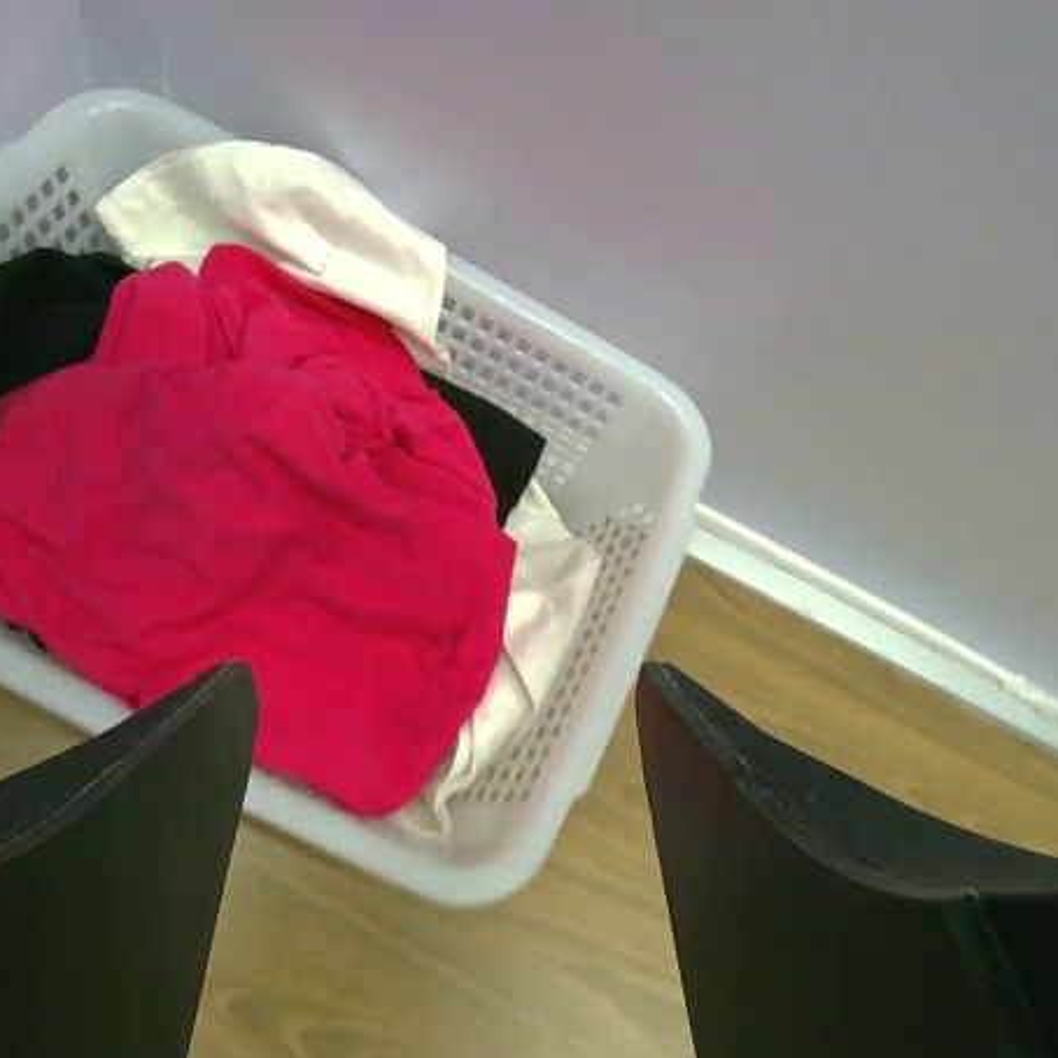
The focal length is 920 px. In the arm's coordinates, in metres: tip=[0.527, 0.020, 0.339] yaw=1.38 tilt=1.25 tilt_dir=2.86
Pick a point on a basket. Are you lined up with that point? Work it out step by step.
Basket: pixel (623, 467)
Going straight down, the gripper lands at: (317, 818)
Error right in the image ≈ 0.147 m
Error up in the image ≈ 0.180 m
Image right, in the arm's axes = (cos(yaw), sin(yaw)) = (cos(1.38), sin(1.38)) = (0.190, 0.982)
Image up, in the arm's axes = (-sin(yaw), cos(yaw)) = (-0.982, 0.190)
Move = error right × image right + error up × image up = 0.147 × (0.190, 0.982) + 0.180 × (-0.982, 0.190) = (-0.149, 0.179) m
Goal = tip + move = (0.527, 0.020) + (-0.149, 0.179) = (0.378, 0.199) m
Distance to move = √((-0.149)² + 0.179²) = 0.233 m
Lined up (within 0.02 m)? 0.233 ≥ 0.02, so no
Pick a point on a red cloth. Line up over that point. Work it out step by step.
Red cloth: pixel (250, 488)
Going straight down, the gripper lands at: (317, 818)
Error right in the image ≈ -0.036 m
Error up in the image ≈ 0.116 m
Image right, in the arm's axes = (cos(yaw), sin(yaw)) = (cos(1.38), sin(1.38)) = (0.190, 0.982)
Image up, in the arm's axes = (-sin(yaw), cos(yaw)) = (-0.982, 0.190)
Move = error right × image right + error up × image up = -0.036 × (0.190, 0.982) + 0.116 × (-0.982, 0.190) = (-0.121, -0.013) m
Goal = tip + move = (0.527, 0.020) + (-0.121, -0.013) = (0.406, 0.007) m
Distance to move = √((-0.121)² + (-0.013)²) = 0.122 m
Lined up to begin with (within 0.02 m)? 0.122 ≥ 0.02, so no
